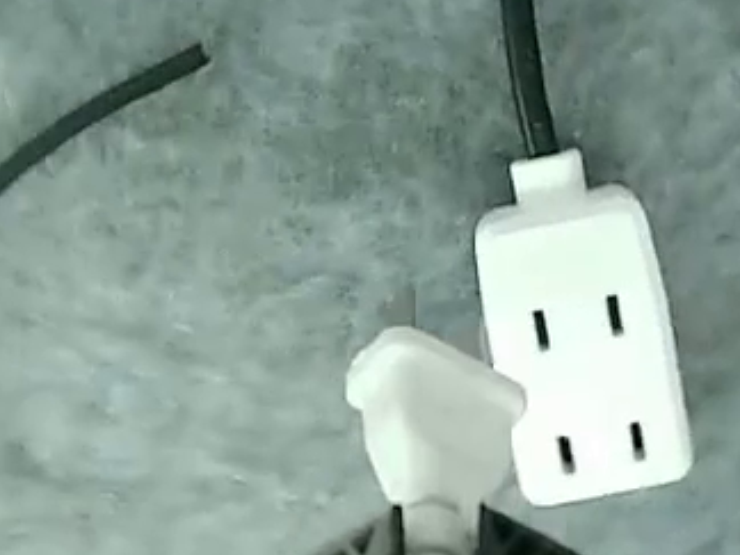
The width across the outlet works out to 0.03 m.
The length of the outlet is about 0.06 m.
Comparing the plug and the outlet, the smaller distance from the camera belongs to the plug.
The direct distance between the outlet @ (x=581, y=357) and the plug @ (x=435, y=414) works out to 0.04 m.
